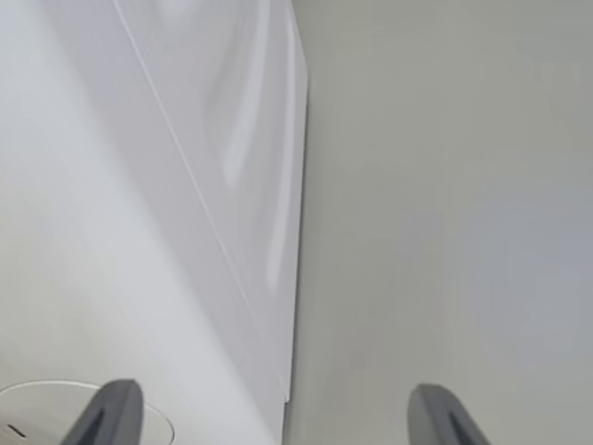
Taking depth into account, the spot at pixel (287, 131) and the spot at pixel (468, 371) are 22.2 centimeters apart.
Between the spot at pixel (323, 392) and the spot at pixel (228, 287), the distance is 14.5 centimeters.
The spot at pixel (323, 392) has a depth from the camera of 43.0 centimeters.
